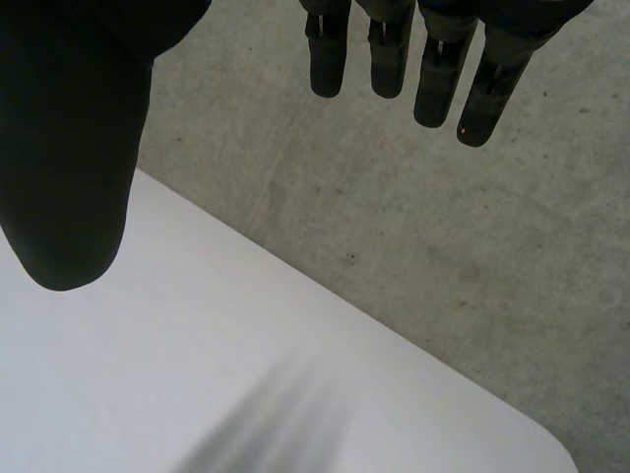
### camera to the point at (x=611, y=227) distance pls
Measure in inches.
22.1in

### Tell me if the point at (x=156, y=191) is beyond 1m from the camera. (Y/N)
N

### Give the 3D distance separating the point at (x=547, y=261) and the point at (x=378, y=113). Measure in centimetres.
35.6cm

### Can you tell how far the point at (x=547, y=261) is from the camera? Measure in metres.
0.595m

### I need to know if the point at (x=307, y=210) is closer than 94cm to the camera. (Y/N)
Y

